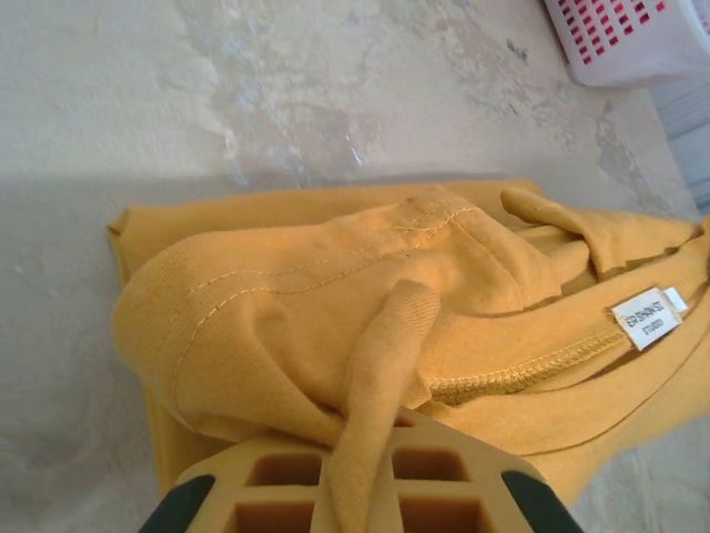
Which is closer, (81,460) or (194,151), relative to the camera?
(81,460)

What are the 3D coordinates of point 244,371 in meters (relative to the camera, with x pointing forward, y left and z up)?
(0.075, 0.018, -0.019)

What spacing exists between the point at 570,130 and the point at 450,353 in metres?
0.367

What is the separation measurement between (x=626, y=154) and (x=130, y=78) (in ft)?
1.586

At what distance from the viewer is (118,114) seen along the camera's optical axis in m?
0.165

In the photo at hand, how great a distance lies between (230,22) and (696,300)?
24.6cm

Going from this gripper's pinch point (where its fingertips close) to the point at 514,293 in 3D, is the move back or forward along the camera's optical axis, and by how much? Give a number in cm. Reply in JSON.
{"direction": "forward", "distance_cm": 3.5}

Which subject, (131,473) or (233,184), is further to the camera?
(233,184)

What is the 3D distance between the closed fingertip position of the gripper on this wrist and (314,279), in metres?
0.032

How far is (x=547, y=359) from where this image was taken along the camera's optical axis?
5.15 inches

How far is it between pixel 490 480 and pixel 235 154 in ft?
0.546

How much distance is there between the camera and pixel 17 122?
5.71 inches

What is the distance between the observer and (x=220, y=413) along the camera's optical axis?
7.7 centimetres

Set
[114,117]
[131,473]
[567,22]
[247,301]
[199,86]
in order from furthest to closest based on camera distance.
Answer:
[567,22], [199,86], [114,117], [131,473], [247,301]

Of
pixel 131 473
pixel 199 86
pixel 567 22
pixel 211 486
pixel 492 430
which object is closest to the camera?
pixel 211 486

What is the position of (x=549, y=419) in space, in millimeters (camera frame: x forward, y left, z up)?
(124, -58, -45)

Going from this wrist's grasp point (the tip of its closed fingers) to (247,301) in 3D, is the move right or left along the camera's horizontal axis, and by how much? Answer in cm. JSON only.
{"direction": "left", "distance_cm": 2.1}

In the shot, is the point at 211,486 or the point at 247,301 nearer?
the point at 211,486

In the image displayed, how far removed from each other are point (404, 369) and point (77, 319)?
0.382ft

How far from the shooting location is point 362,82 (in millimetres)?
250

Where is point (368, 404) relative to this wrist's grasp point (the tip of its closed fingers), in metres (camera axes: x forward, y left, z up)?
(-0.023, -0.002, 0.011)

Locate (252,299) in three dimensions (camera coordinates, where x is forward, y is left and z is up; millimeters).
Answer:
(85, 19, -7)

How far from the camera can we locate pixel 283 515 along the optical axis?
2.37 inches

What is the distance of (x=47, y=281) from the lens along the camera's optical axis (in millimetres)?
138

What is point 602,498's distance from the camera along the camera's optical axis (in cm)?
27.4

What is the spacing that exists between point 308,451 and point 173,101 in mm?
161

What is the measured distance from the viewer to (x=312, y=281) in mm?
97
